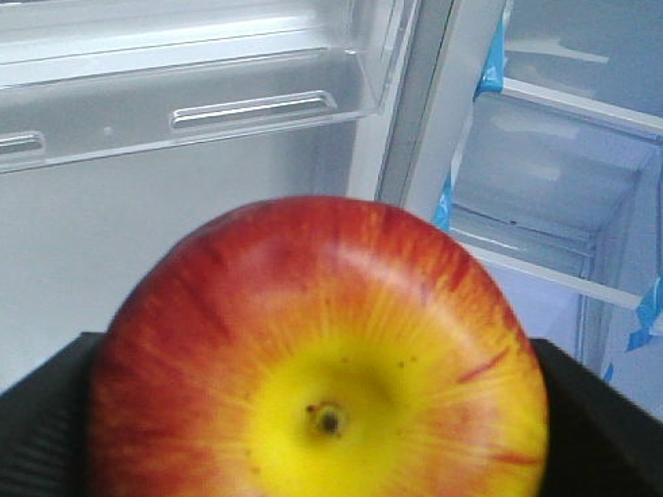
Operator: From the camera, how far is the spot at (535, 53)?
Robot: The depth is 935 mm.
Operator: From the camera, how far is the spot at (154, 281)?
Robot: The depth is 100 mm.
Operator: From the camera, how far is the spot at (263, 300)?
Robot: The depth is 94 mm.
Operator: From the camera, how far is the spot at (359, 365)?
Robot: The depth is 95 mm.
